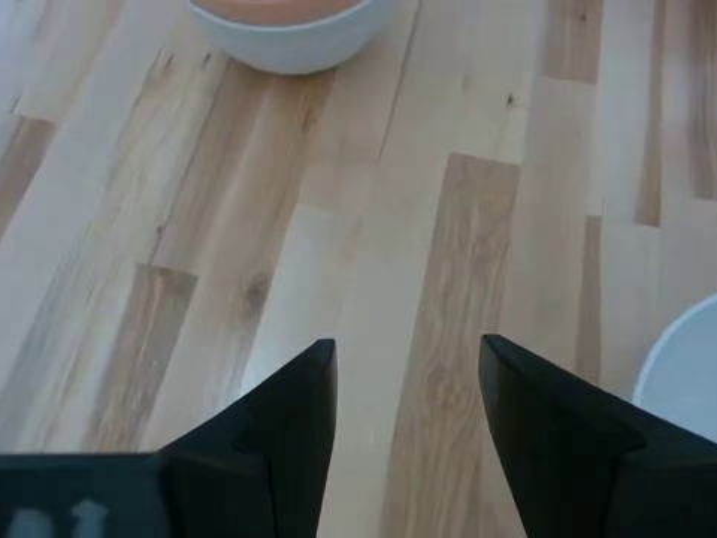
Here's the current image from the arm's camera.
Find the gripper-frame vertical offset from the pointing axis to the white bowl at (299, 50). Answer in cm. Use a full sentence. For the arm to point straight at the white bowl at (299, 50), its up/down shift in the gripper frame is 8.2 centimetres up.
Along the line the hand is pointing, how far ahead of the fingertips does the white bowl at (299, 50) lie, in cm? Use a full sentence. The forward distance from the fingertips along the gripper's axis to the white bowl at (299, 50) is 21.4 centimetres.
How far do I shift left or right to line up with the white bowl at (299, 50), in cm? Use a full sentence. I need to move sideways to line up with the white bowl at (299, 50), and the move is 4.7 centimetres to the left.
